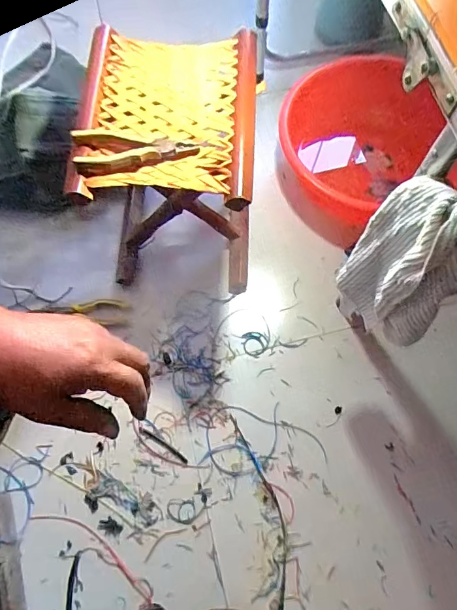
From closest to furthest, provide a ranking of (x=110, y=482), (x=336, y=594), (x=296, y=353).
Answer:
1. (x=336, y=594)
2. (x=110, y=482)
3. (x=296, y=353)

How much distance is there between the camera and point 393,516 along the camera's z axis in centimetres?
69.8

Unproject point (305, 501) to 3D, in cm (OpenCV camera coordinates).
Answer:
(12.5, 31.9, 71.5)

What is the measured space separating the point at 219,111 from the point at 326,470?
605 millimetres

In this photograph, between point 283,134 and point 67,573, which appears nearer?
point 67,573

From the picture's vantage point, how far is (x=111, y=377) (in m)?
0.338

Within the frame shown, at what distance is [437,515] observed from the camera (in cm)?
69.9

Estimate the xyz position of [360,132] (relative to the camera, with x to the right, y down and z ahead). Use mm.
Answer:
(331, -430, 1098)

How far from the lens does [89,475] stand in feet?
2.419

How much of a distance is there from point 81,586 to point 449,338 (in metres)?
0.755

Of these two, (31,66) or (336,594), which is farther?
(31,66)

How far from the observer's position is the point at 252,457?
74.0cm

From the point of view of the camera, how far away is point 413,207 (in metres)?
0.442

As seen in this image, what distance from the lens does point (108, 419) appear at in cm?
35.9

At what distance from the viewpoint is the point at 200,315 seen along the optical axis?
839 millimetres

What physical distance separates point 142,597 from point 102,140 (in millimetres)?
683

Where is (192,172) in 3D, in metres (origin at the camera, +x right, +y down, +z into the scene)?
(-0.051, -0.190, 0.629)

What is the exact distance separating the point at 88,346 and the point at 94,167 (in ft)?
1.209

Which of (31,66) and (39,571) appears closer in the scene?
(39,571)

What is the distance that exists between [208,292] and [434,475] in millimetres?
501

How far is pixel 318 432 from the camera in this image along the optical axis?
2.494ft

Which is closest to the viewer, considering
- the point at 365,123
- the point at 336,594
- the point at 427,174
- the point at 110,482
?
the point at 427,174

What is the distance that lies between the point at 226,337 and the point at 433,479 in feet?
1.383
